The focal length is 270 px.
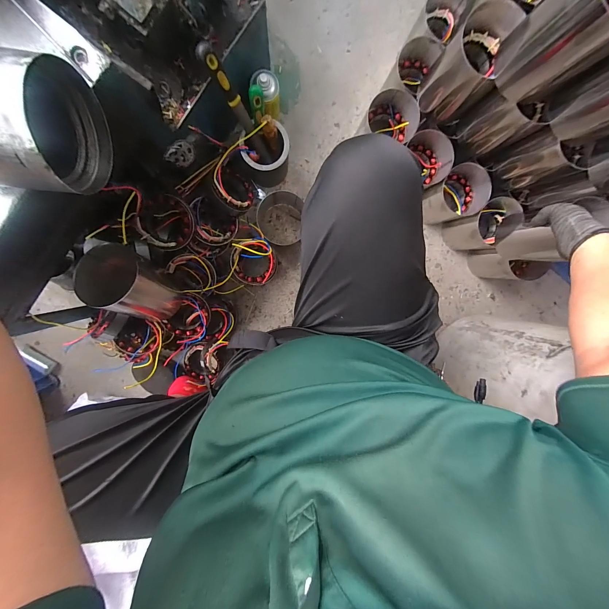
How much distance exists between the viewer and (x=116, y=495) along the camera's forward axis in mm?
362

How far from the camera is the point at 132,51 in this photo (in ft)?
1.51

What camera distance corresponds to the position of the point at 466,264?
0.85 metres

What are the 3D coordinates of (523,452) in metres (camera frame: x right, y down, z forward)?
(0.150, 0.101, 0.186)

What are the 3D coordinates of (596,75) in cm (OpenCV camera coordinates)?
(44.2, -34.7, 41.1)

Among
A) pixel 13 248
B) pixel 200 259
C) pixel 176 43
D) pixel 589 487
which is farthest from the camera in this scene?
pixel 200 259

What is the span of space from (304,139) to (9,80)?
64.4 cm

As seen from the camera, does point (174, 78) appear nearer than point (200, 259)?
Yes

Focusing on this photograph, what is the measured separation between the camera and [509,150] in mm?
615

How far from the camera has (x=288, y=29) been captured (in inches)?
27.97

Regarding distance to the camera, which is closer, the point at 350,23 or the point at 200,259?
the point at 200,259

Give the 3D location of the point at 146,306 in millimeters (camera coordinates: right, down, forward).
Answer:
(-356, 4, 612)

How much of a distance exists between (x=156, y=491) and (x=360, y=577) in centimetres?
36.2

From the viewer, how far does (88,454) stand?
36.2 cm

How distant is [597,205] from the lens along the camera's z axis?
20.88 inches

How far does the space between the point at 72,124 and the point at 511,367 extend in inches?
32.08

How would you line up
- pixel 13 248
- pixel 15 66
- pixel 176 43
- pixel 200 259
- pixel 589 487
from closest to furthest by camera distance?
pixel 589 487
pixel 15 66
pixel 13 248
pixel 176 43
pixel 200 259

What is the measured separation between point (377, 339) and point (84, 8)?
72.2cm

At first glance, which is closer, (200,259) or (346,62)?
(200,259)

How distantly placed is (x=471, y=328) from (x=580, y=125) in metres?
0.47

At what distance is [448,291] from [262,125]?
0.70m

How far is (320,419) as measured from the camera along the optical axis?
10.31 inches

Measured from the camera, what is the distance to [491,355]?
62.3cm
